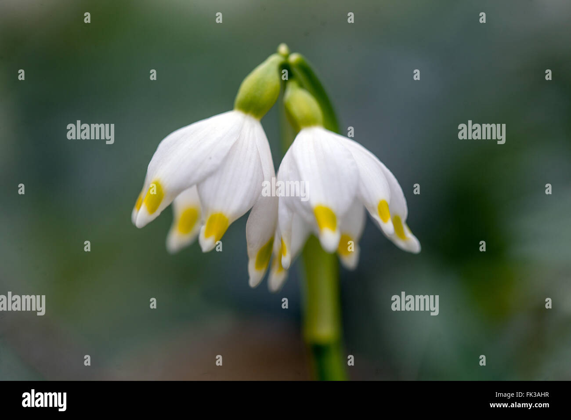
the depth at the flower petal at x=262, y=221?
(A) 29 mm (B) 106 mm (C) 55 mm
B

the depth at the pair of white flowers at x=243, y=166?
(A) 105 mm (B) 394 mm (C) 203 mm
A

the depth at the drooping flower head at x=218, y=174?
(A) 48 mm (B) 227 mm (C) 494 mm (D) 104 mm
D

